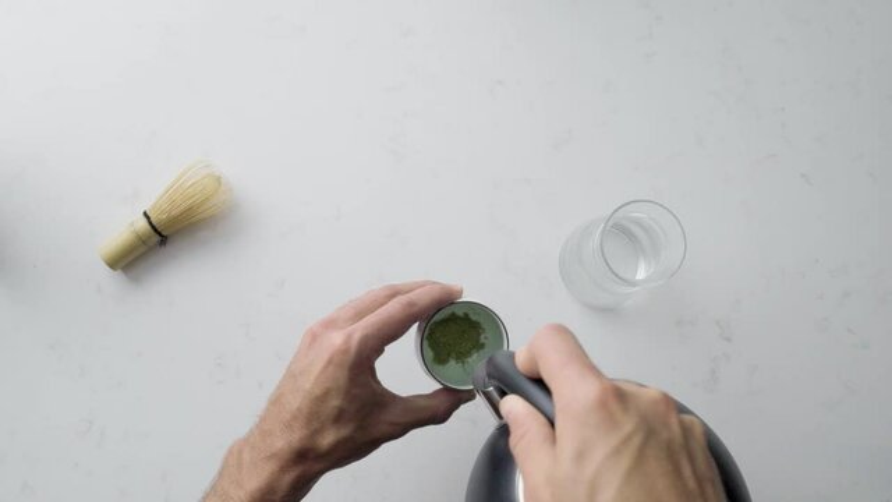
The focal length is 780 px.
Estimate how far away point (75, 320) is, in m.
0.626
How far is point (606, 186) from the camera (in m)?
0.646
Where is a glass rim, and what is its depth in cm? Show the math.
Location: (611, 219)
Edges: (598, 253), (683, 229)
Span in pixels = √((683 - 598)² + (253 - 229)²) = 88 px
Physical span ≈ 6.7 cm
Depth = focal length · physical span / span in pixels = 780 · 6.7 / 88 = 59.4 cm
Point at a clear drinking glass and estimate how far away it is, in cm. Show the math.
Location: (622, 254)
Edges: (563, 282), (680, 223)
Span in pixels = √((680 - 563)² + (282 - 223)²) = 131 px
Physical span ≈ 10.5 cm
Depth = focal length · physical span / span in pixels = 780 · 10.5 / 131 = 62.5 cm
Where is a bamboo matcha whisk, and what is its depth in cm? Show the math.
Location: (169, 214)
Edges: (105, 261), (219, 175)
Span in pixels = √((219 - 105)² + (261 - 175)²) = 143 px
Physical span ≈ 11.4 cm
Depth = focal length · physical span / span in pixels = 780 · 11.4 / 143 = 62.2 cm
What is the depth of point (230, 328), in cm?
62.3
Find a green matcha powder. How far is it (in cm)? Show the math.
Location: (455, 338)
Edges: (428, 346), (484, 329)
Span in pixels = √((484 - 428)² + (346 - 329)²) = 59 px
Physical span ≈ 4.1 cm
Depth = focal length · physical span / span in pixels = 780 · 4.1 / 59 = 54.2 cm
